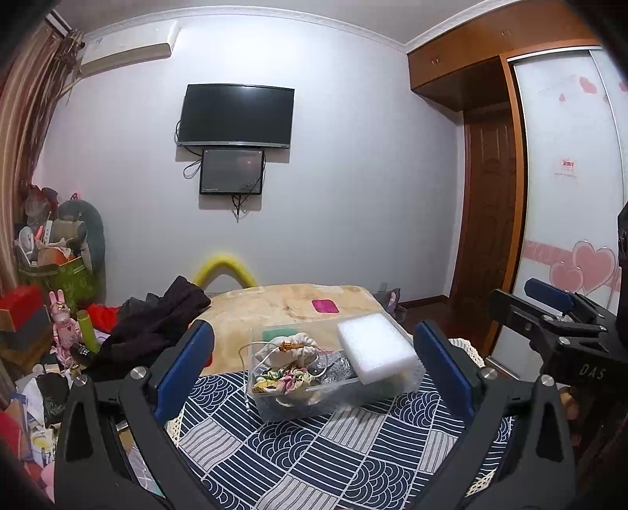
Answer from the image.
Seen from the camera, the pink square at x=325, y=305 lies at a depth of 884 mm.
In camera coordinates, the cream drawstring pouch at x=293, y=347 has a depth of 292 mm.
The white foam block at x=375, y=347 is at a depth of 296 mm.
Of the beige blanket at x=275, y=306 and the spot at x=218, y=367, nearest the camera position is the spot at x=218, y=367.
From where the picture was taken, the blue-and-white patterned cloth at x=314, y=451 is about 237 mm away.
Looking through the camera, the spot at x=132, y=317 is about 684 mm away.
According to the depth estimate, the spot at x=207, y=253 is 1481 mm from the camera.
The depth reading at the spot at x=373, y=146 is 1690 mm.
